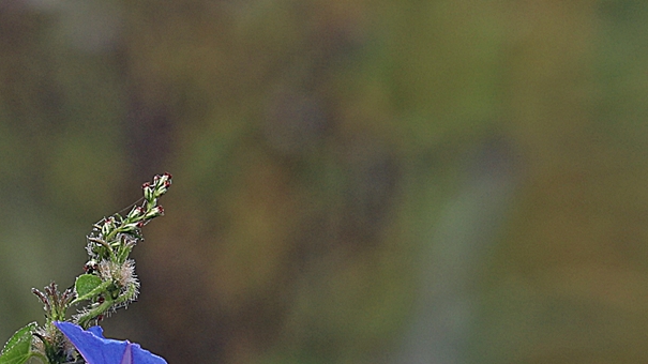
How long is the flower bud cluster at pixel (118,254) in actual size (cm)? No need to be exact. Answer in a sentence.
I'd put the flower bud cluster at pixel (118,254) at 4 cm.

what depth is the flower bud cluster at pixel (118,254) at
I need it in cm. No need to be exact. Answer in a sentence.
It's about 41 cm away.

